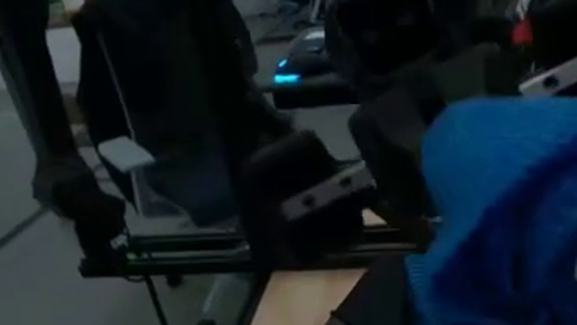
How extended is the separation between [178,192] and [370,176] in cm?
144.6

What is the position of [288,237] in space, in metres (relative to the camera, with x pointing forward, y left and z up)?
(0.247, -0.001, -0.037)

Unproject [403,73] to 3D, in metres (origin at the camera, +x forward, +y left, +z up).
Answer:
(0.237, -0.055, 0.042)

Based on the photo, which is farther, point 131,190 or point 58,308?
point 58,308

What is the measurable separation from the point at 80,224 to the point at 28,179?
3.002 metres

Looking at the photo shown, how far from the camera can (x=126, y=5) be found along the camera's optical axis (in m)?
1.682

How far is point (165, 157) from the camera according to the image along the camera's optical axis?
70.07 inches

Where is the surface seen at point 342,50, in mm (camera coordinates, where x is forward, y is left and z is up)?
(241, -27, 53)

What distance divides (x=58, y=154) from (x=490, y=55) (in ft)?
1.953

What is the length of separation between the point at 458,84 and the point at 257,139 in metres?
0.407

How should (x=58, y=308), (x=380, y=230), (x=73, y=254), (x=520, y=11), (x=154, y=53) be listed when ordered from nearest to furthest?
(x=520, y=11), (x=380, y=230), (x=154, y=53), (x=58, y=308), (x=73, y=254)

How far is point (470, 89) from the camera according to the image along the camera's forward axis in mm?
198

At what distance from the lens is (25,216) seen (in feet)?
9.454

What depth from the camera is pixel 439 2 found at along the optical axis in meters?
0.229

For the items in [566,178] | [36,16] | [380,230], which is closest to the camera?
[566,178]

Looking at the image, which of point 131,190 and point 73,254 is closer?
point 131,190

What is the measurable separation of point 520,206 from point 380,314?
0.027 meters

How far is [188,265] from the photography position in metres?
0.705

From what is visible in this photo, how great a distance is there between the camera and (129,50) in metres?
1.685

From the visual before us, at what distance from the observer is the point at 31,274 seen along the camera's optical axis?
230.8 centimetres

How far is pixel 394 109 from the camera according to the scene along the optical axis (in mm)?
211

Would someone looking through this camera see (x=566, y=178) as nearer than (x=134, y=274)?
Yes

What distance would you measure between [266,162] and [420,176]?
0.076 metres
